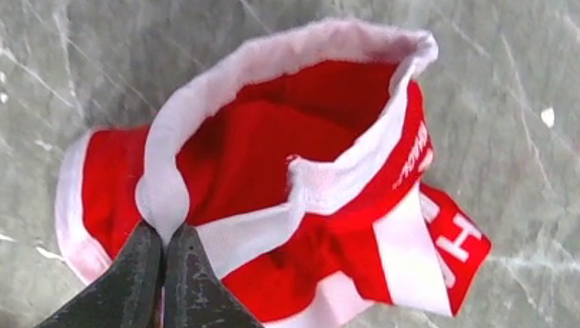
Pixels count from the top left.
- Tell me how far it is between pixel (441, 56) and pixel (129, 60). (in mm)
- 174 millimetres
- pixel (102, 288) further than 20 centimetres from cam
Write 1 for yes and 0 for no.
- 0
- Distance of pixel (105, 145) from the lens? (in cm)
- 29.5 centimetres
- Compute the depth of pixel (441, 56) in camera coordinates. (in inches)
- 14.3 inches
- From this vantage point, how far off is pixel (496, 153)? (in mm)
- 376 millimetres
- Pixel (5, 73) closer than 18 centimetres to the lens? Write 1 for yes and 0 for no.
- 0
